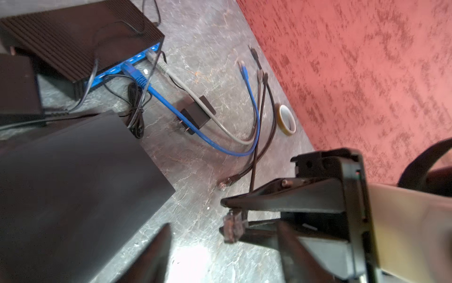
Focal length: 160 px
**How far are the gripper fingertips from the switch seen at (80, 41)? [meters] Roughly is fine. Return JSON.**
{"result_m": 0.21}

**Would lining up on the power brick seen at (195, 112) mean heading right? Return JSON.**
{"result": false}

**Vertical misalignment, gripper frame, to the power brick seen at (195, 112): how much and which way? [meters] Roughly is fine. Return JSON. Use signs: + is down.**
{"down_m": -0.02}

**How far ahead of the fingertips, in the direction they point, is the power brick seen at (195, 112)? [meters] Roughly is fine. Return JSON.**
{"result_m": 0.16}

